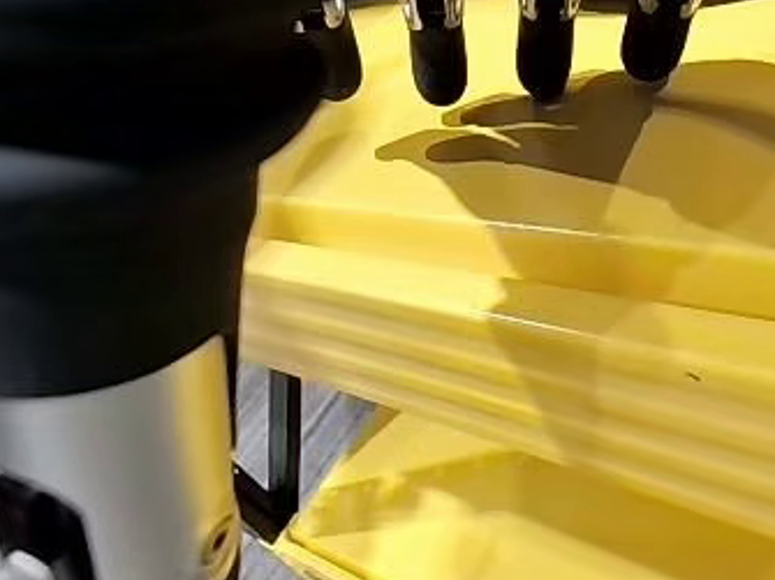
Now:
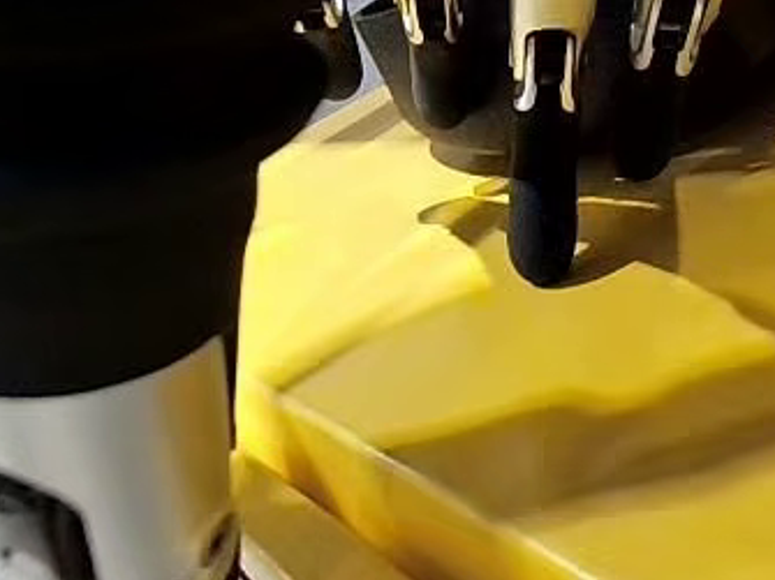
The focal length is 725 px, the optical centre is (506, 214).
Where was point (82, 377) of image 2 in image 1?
on the gripper
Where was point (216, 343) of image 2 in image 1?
on the gripper
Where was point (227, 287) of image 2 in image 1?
on the gripper
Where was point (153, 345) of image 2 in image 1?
on the gripper
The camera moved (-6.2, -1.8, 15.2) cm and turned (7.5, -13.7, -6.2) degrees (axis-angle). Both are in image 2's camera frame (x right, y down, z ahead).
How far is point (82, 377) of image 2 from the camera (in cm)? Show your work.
Same point in image 1: it moves with the camera, so can't triangulate
Estimated depth ≈ 6.5 cm
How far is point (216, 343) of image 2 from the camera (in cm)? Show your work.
Same point in image 1: it moves with the camera, so can't triangulate
Estimated depth ≈ 7.3 cm
